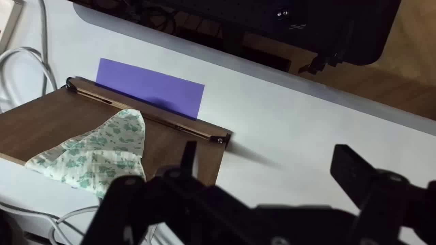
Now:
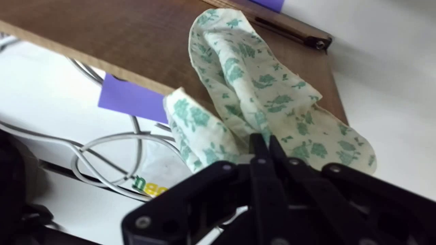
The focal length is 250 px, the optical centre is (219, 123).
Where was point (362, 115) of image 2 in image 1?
[266, 186]
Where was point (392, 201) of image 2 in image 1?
on the gripper
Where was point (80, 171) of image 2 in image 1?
[55, 240]
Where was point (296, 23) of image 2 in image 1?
[205, 127]
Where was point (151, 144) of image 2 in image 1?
hidden
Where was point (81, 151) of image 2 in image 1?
[57, 223]
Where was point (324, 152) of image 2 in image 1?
hidden
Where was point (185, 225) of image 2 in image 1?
on the gripper
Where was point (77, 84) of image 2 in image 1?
hidden
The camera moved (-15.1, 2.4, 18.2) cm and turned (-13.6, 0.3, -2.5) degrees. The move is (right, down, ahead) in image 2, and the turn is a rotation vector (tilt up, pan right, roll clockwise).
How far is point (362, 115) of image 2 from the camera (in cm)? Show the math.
Match in image 1: (266, 186)
Lens distortion: small
With the camera's turn undone = (266, 186) rotated by (13.6, -0.3, 2.5) degrees = (262, 127)
Parallax in x = 262 - 362 = -100 px
Pixels from centre = 262 - 219 = 43 px
Depth = (focal length × move right - pixels from centre × move ahead) / parallax = (250 × (-15.1) - 43 × 18.2) / (-100) = (-3775 - 782.6) / (-100) = -4557.6 / (-100) = 45.6 cm
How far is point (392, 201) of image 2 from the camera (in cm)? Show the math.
Match in image 1: it moves with the camera, so can't triangulate
Depth ≈ 9.8 cm
